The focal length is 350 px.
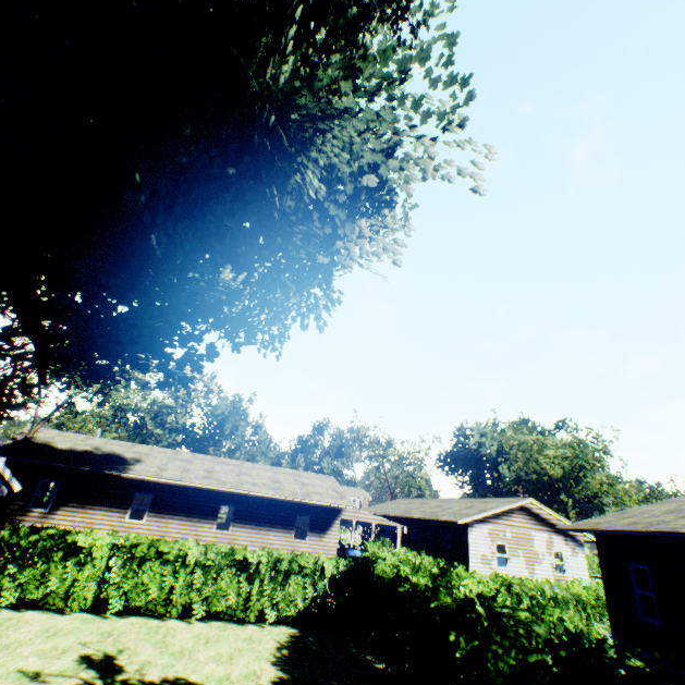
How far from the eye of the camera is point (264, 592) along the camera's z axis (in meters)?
12.5

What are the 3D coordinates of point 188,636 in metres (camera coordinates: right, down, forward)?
(-4.62, 8.83, 10.48)

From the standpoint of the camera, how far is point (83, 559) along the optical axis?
11.3 m

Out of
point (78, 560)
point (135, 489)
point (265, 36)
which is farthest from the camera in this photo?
point (135, 489)

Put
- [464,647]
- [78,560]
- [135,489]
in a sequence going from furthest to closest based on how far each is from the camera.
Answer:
[135,489] > [78,560] > [464,647]

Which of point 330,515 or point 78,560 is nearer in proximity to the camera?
point 78,560

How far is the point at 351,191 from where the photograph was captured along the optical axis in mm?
8832

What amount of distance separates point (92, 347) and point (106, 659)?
10403 mm

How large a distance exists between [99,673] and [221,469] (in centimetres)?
1749

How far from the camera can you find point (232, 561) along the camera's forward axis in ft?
41.2

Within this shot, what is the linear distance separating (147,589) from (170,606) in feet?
3.12

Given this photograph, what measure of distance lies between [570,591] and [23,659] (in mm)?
20215

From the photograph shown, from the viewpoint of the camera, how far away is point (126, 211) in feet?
26.2

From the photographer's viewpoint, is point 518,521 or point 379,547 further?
point 518,521

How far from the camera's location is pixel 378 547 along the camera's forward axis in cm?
1235

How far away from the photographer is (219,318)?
14819 millimetres

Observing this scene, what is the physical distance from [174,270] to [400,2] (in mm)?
7540

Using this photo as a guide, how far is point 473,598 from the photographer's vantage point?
14.8 ft

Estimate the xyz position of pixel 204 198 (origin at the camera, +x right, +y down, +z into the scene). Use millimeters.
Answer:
(-3827, -3974, 9645)

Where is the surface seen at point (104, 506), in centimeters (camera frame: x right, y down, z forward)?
(-1395, 960, 2040)

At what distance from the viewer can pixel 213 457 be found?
27.5m

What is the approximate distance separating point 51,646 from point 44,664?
1.13m

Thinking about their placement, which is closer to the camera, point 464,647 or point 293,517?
point 464,647
